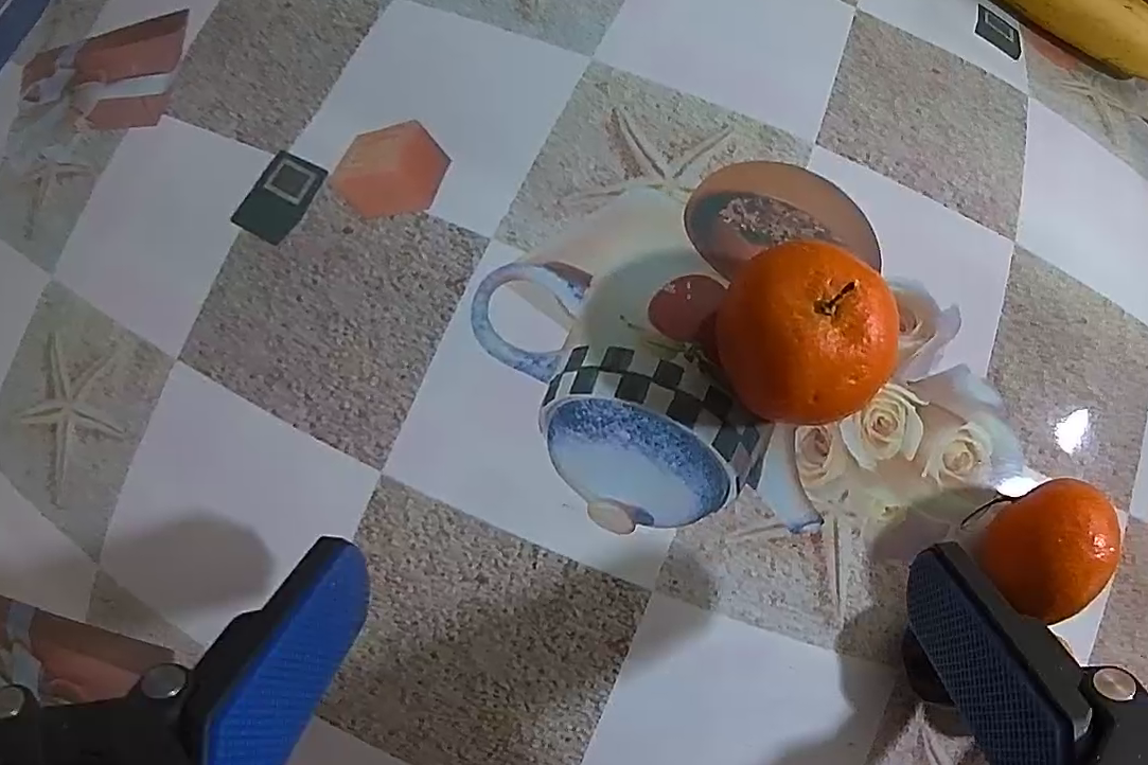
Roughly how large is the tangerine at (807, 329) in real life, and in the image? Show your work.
Real span ≈ 3.7 cm
Edges: (807, 241), (807, 423)
Apparent span = 423 - 241 = 182 px
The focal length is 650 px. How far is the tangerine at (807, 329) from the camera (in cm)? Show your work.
Distance from the camera = focal length × real span / apparent span = 650 × 3.7 / 182 = 13.2 cm
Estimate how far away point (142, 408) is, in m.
0.135
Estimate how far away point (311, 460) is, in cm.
13.7
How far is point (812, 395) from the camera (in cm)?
12.5
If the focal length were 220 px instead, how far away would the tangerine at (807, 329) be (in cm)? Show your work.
Distance from the camera = focal length × real span / apparent span = 220 × 3.7 / 182 = 4.5 cm
